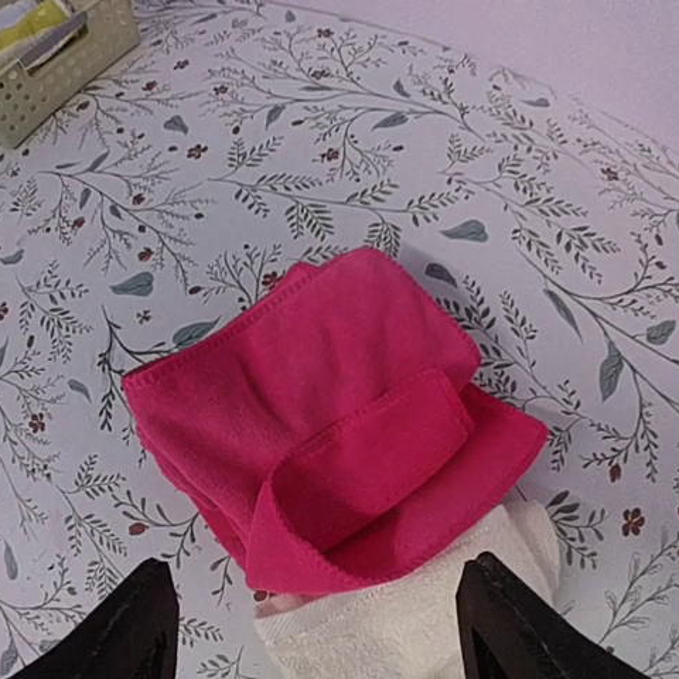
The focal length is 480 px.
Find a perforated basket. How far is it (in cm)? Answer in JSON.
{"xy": [21, 95], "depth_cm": 36.8}
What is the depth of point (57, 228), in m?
0.346
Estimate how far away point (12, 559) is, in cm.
24.3
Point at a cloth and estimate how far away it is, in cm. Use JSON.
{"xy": [330, 437], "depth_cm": 21.9}
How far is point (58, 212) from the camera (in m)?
0.353
